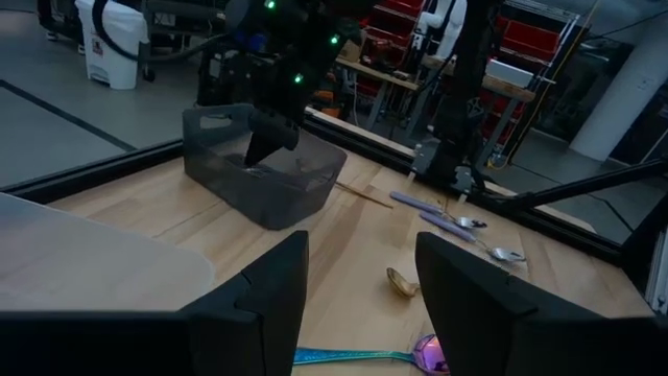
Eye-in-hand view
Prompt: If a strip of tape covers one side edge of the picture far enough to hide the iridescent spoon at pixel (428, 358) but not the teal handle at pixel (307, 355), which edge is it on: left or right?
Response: right

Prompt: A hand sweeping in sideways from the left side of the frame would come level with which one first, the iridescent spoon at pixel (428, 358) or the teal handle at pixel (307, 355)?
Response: the teal handle

